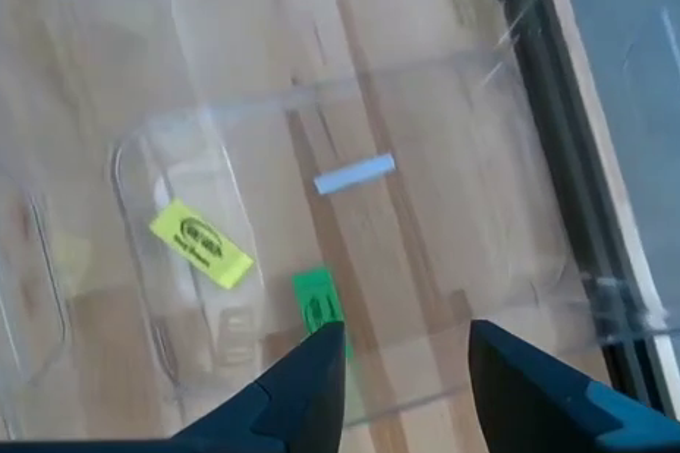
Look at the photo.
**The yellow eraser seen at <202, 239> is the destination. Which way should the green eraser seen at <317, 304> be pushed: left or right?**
Left.

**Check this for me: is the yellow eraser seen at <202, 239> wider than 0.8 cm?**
Yes.

